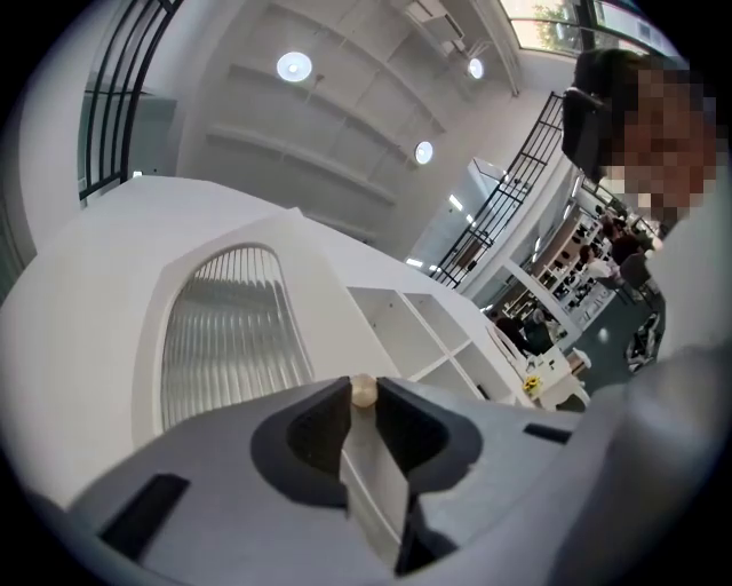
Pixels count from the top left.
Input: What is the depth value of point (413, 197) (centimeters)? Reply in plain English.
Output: Relative to the camera, point (413, 197) sits at a depth of 529.9cm.
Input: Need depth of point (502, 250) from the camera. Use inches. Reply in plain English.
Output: The distance between the lens and point (502, 250) is 139.7in.
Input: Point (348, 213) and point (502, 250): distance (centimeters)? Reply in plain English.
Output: The vector from point (348, 213) to point (502, 250) has a length of 454.9cm.
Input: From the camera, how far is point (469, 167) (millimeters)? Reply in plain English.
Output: In camera coordinates, point (469, 167) has a depth of 4314mm.
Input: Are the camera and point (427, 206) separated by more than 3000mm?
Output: Yep
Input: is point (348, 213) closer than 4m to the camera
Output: Nope
